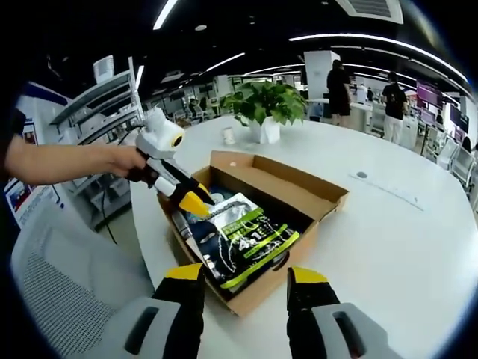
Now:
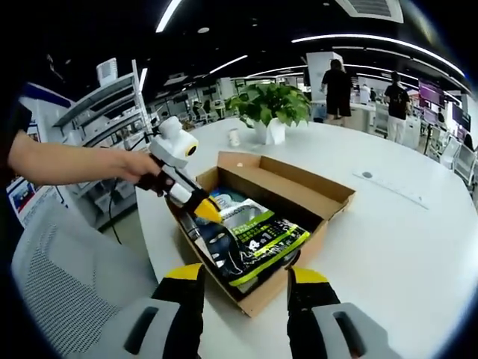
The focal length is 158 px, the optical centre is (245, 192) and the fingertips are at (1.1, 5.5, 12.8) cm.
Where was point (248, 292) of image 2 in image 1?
[237, 293]
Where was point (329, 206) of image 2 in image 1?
[321, 206]
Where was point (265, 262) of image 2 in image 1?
[255, 263]
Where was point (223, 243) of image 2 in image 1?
[214, 243]
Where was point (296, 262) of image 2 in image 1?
[285, 263]
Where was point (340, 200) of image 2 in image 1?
[333, 200]
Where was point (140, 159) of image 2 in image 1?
[127, 154]
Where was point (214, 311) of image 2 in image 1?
[209, 311]
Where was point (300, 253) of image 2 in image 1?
[289, 254]
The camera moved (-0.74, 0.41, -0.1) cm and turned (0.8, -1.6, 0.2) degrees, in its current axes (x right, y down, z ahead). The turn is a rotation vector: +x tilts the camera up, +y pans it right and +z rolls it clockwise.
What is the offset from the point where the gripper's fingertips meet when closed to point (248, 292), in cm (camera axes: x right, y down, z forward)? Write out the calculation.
In image 1: (237, 293)
Lens distortion: too large to triangulate
Depth by eye ≈ 15.4 cm
Right of the camera ≈ 0.3 cm
Down from the camera ≈ 11.3 cm
From the fingertips = (right, down, depth) - fingertips = (0.3, 11.3, 15.4) - (1.1, 5.5, 12.8) = (-0.8, 5.8, 2.6) cm
Between the fingers? no
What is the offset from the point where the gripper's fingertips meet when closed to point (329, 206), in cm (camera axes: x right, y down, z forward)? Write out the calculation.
In image 1: (321, 206)
Lens distortion: small
Corrected for the turn = (321, 206) rotated by (-0.8, 1.6, -0.2) degrees = (327, 208)
Parallax in x = 327 - 329 = -2 px, too small to triangulate
Depth by eye ≈ 27.9 cm
Right of the camera ≈ 16.6 cm
Down from the camera ≈ 2.6 cm
From the fingertips = (right, down, depth) - fingertips = (16.6, 2.6, 27.9) - (1.1, 5.5, 12.8) = (15.5, -2.9, 15.1) cm
Between the fingers? no
